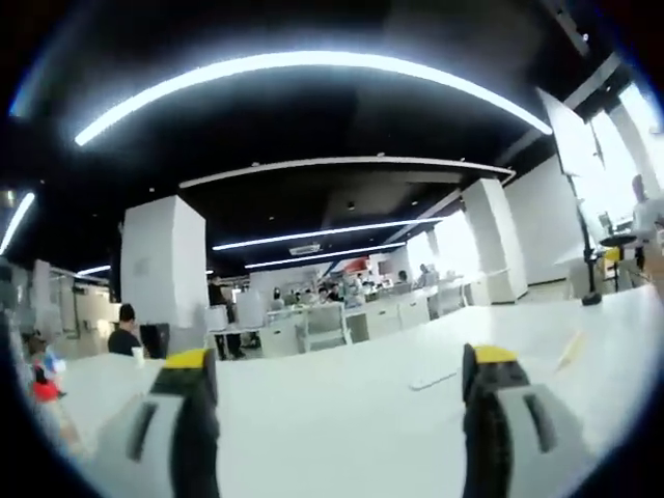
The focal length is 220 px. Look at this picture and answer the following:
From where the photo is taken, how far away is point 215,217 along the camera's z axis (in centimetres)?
357.4

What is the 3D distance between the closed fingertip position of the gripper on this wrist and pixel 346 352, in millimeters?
886

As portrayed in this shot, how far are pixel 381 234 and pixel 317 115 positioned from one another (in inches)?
142.26

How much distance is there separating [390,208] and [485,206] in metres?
2.040

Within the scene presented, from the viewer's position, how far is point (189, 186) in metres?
2.648

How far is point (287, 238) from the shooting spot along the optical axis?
4.817 meters

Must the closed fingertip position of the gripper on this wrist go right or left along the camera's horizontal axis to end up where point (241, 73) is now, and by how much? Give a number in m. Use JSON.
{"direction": "left", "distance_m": 0.887}

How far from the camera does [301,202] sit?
3.773m

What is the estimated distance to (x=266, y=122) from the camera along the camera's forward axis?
210.6 centimetres

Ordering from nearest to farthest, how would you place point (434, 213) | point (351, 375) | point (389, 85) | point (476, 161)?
1. point (351, 375)
2. point (389, 85)
3. point (476, 161)
4. point (434, 213)

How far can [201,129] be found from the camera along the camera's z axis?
1876 millimetres

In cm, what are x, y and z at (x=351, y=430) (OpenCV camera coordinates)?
(2.8, 33.4, 30.2)

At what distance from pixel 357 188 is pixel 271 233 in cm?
214.0

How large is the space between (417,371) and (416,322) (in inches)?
80.27

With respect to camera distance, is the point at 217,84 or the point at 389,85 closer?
the point at 217,84

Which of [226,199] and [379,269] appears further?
[379,269]

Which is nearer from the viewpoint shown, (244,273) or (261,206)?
(261,206)

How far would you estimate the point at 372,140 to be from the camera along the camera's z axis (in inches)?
105.75

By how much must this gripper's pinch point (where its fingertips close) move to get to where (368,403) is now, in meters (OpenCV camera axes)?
(0.077, 0.299, 0.281)

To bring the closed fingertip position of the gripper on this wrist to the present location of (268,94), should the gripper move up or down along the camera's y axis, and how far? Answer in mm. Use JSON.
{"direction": "up", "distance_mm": 1632}

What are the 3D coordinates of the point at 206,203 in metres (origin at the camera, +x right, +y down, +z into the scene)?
(-2.171, -0.769, 3.169)

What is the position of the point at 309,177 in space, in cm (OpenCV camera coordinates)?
(-39.9, -108.7, 318.7)

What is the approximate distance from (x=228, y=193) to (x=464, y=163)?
13.226ft

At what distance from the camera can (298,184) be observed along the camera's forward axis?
327.5cm

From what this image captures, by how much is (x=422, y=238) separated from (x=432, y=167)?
87.24 inches

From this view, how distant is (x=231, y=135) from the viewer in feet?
6.983

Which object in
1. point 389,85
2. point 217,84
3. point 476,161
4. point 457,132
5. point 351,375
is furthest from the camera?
point 476,161
